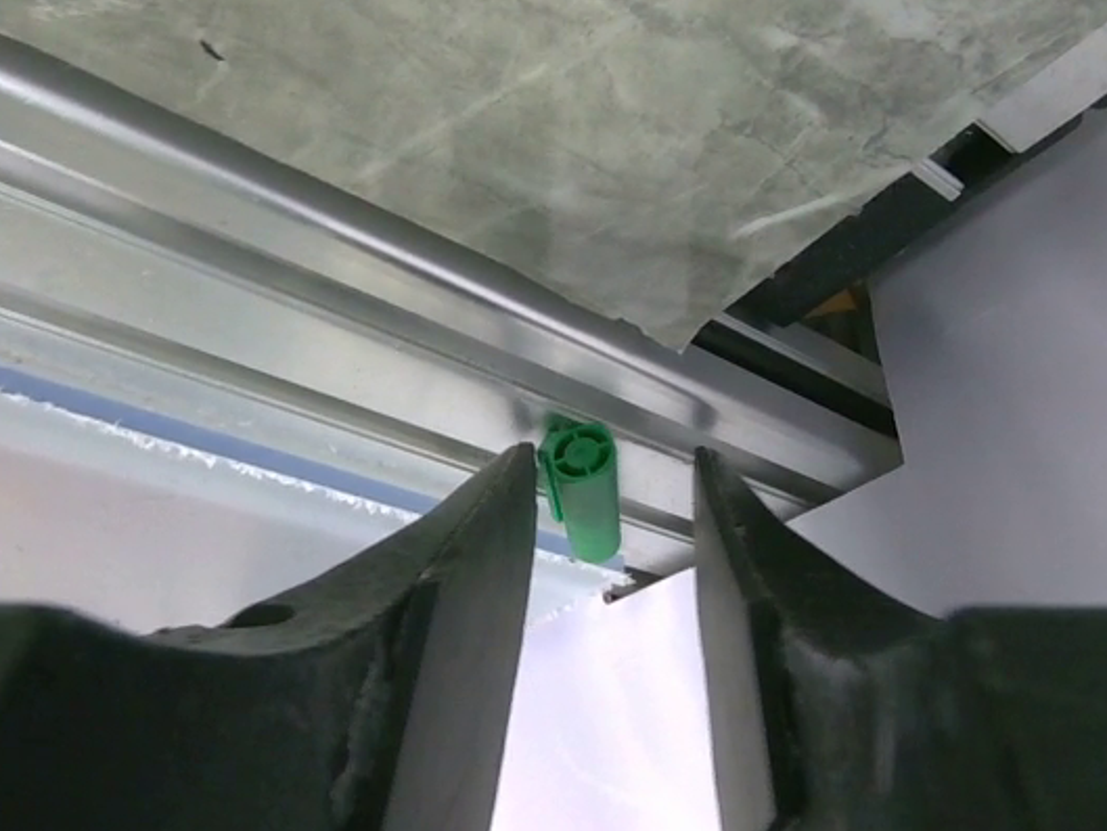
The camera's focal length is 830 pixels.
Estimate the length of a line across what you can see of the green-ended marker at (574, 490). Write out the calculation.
Real span ≈ 1.4 cm
Edge pixels: (547, 492), (618, 488)
Span in the image = √((618 - 547)² + (492 - 488)²) = 71 px
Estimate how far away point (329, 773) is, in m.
0.060
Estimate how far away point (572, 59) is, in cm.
8.9
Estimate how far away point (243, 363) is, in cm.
13.3
